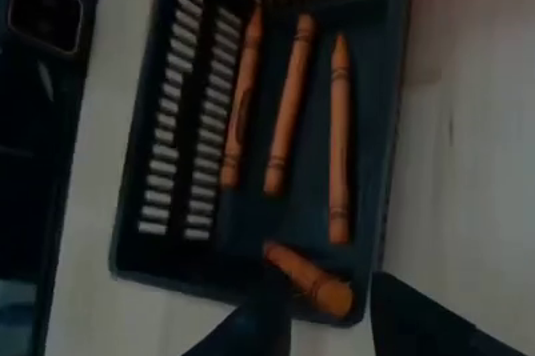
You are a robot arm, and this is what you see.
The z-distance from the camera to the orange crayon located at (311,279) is 14.8 centimetres.
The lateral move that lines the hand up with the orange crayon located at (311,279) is 0.5 centimetres left.
